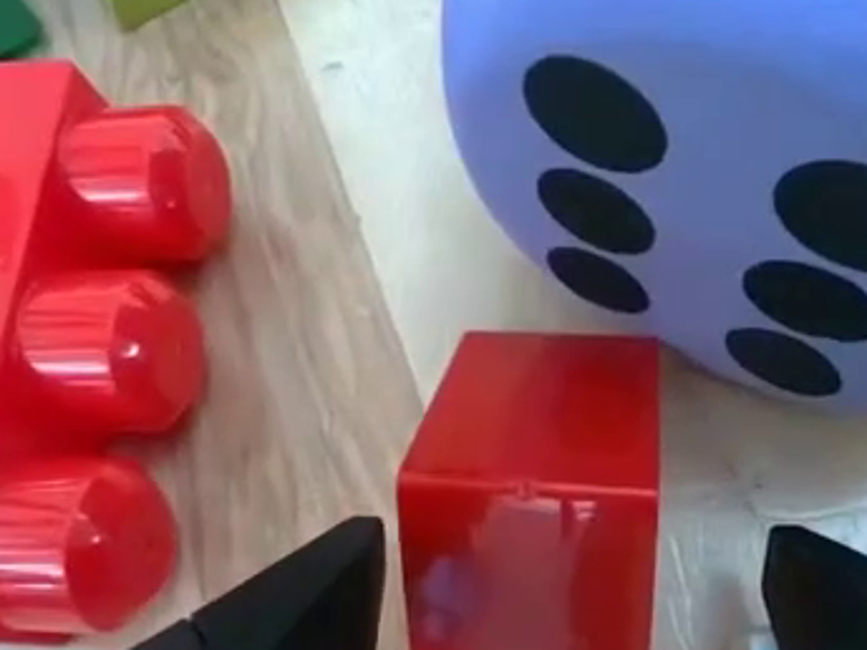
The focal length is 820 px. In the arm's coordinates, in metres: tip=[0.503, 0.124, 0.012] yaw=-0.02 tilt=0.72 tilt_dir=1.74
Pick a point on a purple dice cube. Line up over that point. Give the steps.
Purple dice cube: pixel (840, 147)
Going straight down, the gripper lands at: (579, 555)
Gap right in the picture ≈ 0.027 m
Gap up in the picture ≈ 0.028 m
Picture right, in the arm's axes = (cos(yaw), sin(yaw)) = (cos(-0.02), sin(-0.02)) = (1.000, -0.020)
Picture up, in the arm's axes = (-sin(yaw), cos(yaw)) = (0.020, 1.000)
Move = gap right × picture right + gap up × picture up = 0.027 × (1.000, -0.020) + 0.028 × (0.020, 1.000) = (0.028, 0.027) m
New position = tip + move = (0.503, 0.124) + (0.028, 0.027) = (0.531, 0.151) m
Length of the move = √(0.028² + 0.027²) = 0.039 m
Lined up before the move (within 0.02 m)? 0.039 ≥ 0.02, so no
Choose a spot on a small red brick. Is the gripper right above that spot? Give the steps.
Small red brick: pixel (525, 542)
Going straight down, the gripper lands at: (579, 555)
Gap right in the picture ≈ -0.005 m
Gap up in the picture ≈ 0.000 m
Picture right, in the arm's axes = (cos(yaw), sin(yaw)) = (cos(-0.02), sin(-0.02)) = (1.000, -0.020)
Picture up, in the arm's axes = (-sin(yaw), cos(yaw)) = (0.020, 1.000)
Move = gap right × picture right + gap up × picture up = -0.005 × (1.000, -0.020) + 0.000 × (0.020, 1.000) = (-0.005, 0.000) m
New position = tip + move = (0.503, 0.124) + (-0.005, 0.000) = (0.498, 0.124) m
Length of the move = √((-0.005)² + 0.000²) = 0.005 m
Lined up (within 0.02 m)? 0.005 < 0.02, so yes
